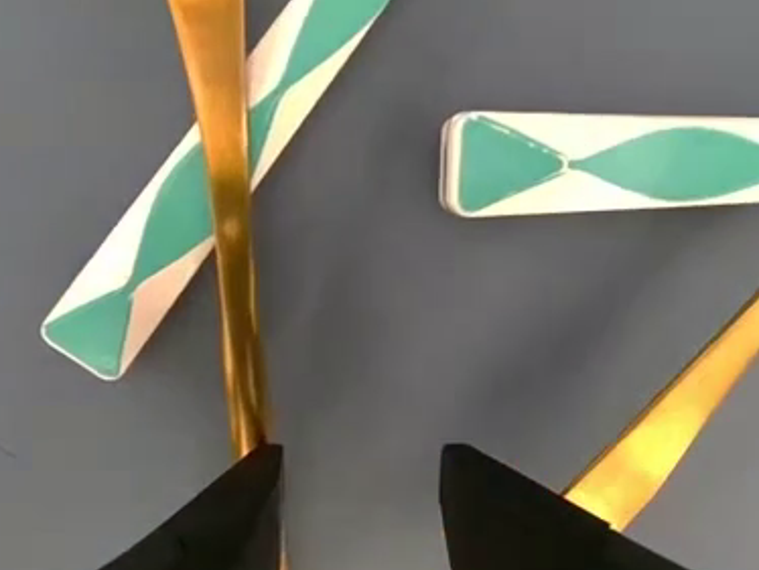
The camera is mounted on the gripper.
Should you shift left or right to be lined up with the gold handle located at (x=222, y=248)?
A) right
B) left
B)
